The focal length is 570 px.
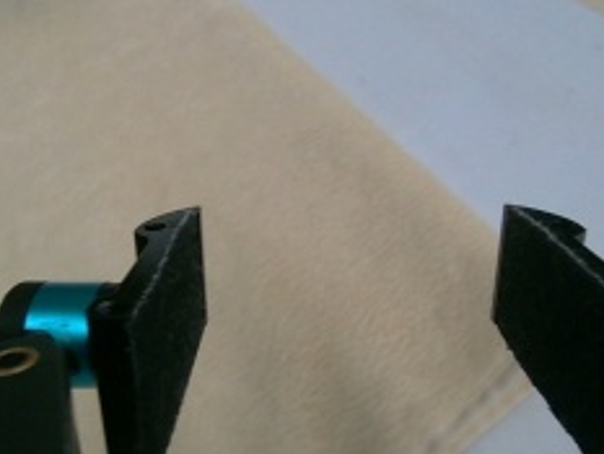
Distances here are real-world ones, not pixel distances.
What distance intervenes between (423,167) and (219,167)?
0.09 metres

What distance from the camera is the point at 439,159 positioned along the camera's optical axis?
0.783ft

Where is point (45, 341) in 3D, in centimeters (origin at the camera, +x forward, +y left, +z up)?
(6.8, 3.2, -1.4)

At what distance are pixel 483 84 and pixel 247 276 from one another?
14.1cm

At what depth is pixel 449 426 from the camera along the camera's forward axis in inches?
7.07

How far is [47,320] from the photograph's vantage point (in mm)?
75

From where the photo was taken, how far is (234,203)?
0.770ft

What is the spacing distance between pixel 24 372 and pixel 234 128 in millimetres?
204

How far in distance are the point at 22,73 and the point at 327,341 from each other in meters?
0.22

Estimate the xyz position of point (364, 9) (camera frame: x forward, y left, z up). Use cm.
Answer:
(29.6, -3.3, 11.4)

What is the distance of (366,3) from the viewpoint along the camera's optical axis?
0.30m

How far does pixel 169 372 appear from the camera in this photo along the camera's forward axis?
0.08m

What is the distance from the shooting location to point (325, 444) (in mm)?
179

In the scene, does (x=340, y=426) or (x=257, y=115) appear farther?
(x=257, y=115)

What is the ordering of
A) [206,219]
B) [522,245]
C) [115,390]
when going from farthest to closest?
[206,219] → [522,245] → [115,390]

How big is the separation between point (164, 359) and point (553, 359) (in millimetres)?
59

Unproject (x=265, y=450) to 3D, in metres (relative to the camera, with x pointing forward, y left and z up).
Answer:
(0.180, 0.012, -0.072)

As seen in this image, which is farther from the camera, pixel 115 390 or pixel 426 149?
pixel 426 149

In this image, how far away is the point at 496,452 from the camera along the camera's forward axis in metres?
0.18

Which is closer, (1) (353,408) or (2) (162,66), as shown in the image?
(1) (353,408)

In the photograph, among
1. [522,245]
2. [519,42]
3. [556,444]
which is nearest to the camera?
[522,245]

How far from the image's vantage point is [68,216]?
0.781ft

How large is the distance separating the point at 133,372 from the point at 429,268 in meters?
0.16
